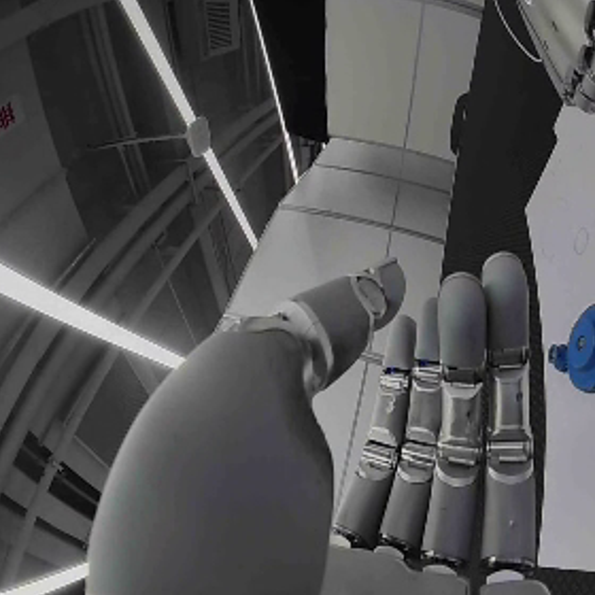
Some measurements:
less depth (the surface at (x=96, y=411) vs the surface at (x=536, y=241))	the surface at (x=536, y=241)
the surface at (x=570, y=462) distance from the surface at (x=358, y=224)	6 ft
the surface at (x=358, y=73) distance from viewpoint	6 ft
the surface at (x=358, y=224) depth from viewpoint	6 ft
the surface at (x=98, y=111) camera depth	7 ft
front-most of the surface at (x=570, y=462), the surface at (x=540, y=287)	the surface at (x=570, y=462)
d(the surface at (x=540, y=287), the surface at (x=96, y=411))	8 ft
